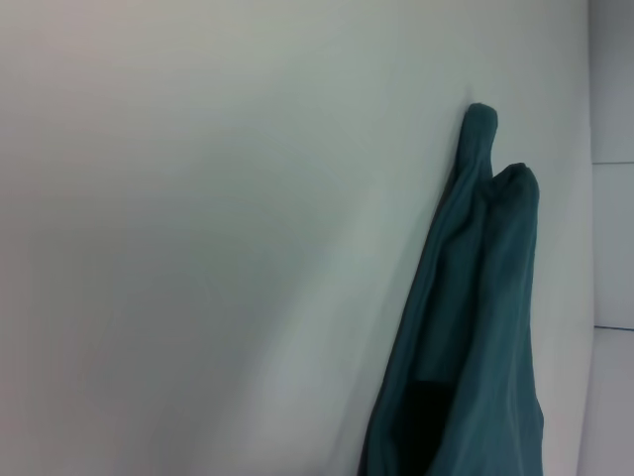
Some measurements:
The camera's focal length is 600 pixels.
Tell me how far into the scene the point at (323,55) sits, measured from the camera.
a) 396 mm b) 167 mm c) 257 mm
b
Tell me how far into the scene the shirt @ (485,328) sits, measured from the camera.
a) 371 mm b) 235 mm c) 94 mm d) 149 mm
b
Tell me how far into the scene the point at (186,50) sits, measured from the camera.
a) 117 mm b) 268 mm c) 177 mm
a
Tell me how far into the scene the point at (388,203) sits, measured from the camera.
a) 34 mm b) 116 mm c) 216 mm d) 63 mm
c
